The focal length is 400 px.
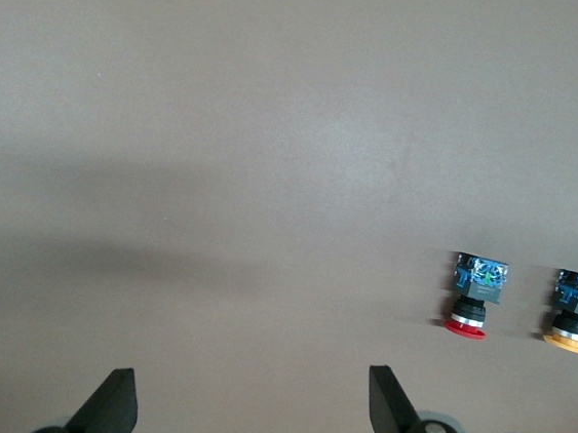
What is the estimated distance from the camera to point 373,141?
0.36 meters

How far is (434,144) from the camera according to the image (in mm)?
372

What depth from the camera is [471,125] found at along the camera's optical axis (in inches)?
14.75

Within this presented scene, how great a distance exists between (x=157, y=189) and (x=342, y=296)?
19.6cm

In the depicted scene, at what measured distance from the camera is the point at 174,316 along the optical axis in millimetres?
358

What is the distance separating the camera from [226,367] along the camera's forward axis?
37.2cm

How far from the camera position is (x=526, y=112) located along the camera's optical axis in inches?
14.97

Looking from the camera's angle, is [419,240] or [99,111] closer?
[99,111]

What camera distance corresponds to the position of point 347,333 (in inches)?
15.17

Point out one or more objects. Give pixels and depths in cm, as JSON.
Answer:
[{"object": "button", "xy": [476, 293], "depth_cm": 37.2}]

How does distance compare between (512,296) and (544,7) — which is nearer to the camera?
(544,7)

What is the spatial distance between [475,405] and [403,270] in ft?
0.58

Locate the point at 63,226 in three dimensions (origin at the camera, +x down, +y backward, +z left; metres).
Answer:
(0.008, -0.334, 0.194)

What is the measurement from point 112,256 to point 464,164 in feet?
1.09

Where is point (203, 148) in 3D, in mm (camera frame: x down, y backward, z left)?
(-59, -342, 74)

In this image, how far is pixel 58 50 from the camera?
0.32 m

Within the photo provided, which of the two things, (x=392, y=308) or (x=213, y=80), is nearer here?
(x=213, y=80)

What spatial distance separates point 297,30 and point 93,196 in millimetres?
223
